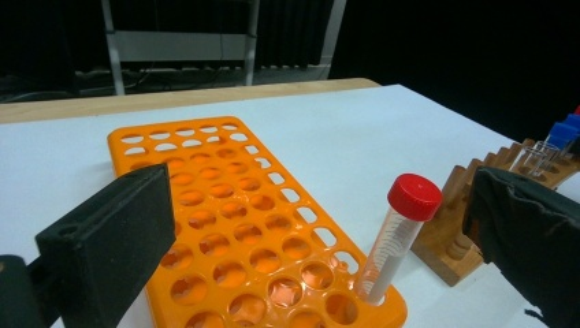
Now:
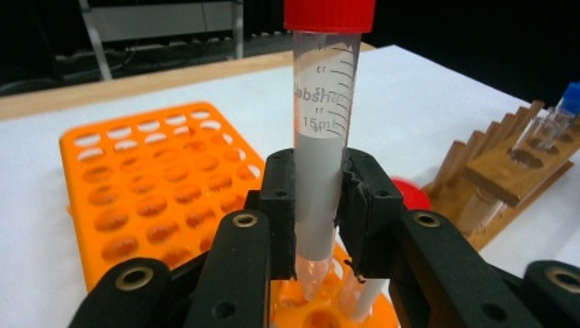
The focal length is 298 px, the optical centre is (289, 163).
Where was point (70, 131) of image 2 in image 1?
[117, 131]
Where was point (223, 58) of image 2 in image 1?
[233, 84]
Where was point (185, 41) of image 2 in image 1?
[197, 67]
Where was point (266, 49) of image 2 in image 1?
[273, 80]
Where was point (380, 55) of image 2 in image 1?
[386, 92]
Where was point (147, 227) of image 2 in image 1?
[187, 214]
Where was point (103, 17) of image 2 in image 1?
[125, 39]
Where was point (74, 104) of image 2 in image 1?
[107, 112]
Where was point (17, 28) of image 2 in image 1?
[44, 43]
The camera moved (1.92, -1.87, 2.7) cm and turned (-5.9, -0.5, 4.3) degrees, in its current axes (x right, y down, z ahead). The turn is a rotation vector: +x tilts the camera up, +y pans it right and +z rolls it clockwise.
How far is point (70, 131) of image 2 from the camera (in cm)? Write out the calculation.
In image 1: (117, 131)
Lens distortion: small
Without the rotation = (117, 131) rotated by (5.9, 0.5, -4.3) degrees = (115, 113)
Parallax in x = 115 - 70 = 45 px
Pixels from centre = 115 - 289 = -174 px
Depth = (focal length * move right - pixels from centre * move ahead) / parallax = (298 * 1.92 - (-174) * 2.7) / 45 = (572.16 - (-469.8)) / 45 = 1041.96 / 45 = 23.2 cm
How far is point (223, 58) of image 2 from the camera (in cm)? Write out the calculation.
In image 1: (233, 84)
Lens distortion: small
Without the rotation = (233, 84) rotated by (5.9, 0.5, -4.3) degrees = (227, 55)
Parallax in x = 227 - 223 = 4 px, too small to triangulate
Estimated depth ≈ 199.2 cm
